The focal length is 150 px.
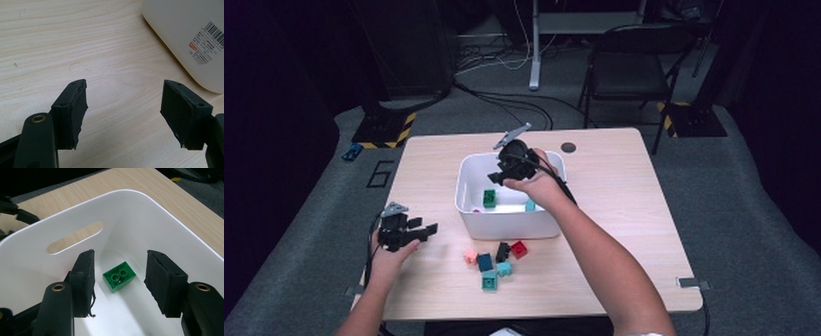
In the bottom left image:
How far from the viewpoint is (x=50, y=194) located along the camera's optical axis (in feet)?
1.304

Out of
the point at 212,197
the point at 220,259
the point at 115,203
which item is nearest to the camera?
the point at 220,259

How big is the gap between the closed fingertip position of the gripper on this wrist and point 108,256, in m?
0.173

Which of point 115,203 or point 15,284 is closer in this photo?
point 15,284

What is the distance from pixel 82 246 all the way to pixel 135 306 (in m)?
0.131

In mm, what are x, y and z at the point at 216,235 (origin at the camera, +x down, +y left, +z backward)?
(-36, -229, -338)

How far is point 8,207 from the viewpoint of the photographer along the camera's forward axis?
0.864 feet

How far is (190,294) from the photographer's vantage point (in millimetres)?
67

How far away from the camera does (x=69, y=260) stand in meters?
0.232

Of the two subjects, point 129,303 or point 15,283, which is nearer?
point 15,283

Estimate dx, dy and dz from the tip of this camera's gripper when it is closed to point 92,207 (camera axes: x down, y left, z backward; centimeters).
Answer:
(-5.9, 2.8, -6.7)

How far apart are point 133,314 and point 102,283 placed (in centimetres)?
7.3

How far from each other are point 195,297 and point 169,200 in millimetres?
380

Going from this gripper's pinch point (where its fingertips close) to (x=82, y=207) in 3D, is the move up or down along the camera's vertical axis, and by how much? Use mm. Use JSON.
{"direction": "up", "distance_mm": 57}

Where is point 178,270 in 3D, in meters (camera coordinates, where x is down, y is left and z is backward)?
(0.009, -0.032, -0.074)

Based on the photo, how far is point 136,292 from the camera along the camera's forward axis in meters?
0.263

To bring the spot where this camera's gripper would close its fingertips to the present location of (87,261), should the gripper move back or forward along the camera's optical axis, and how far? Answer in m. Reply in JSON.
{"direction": "back", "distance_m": 0.028}

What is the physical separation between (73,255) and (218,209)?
1.447 metres

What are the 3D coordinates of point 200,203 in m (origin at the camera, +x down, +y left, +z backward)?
(-0.123, -0.224, -0.388)

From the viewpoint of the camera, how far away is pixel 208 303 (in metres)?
0.058

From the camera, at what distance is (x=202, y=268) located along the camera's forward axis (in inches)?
6.29

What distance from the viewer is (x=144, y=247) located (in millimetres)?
229

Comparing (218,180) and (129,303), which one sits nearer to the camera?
(129,303)

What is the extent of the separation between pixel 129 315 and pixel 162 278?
0.621 ft

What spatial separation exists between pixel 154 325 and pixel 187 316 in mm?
192

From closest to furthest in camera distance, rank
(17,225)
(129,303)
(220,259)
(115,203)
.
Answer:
1. (220,259)
2. (115,203)
3. (129,303)
4. (17,225)

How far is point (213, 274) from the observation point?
0.151 meters
